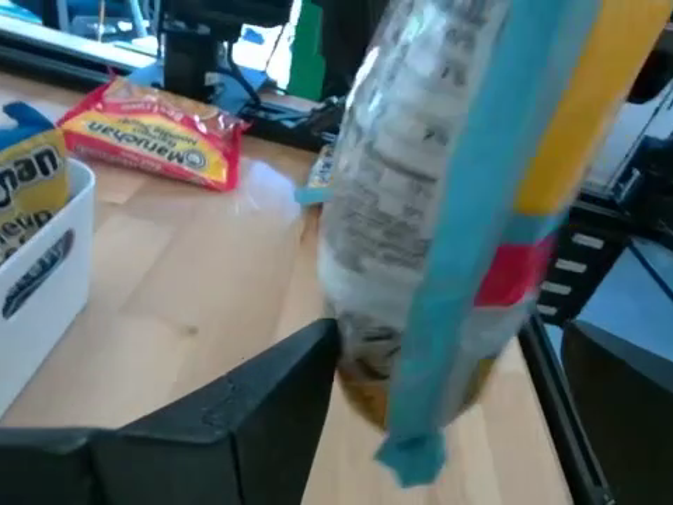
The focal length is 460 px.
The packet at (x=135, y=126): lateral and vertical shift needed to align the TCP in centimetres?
left 25.5, then up 2.7
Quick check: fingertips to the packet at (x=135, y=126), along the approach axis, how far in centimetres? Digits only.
32.5
